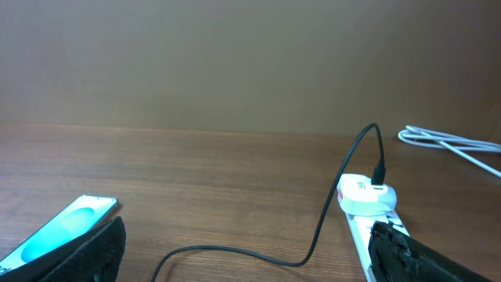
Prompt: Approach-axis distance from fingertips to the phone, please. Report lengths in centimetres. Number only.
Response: 22.0

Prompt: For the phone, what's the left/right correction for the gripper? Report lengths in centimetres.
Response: 23.0 left

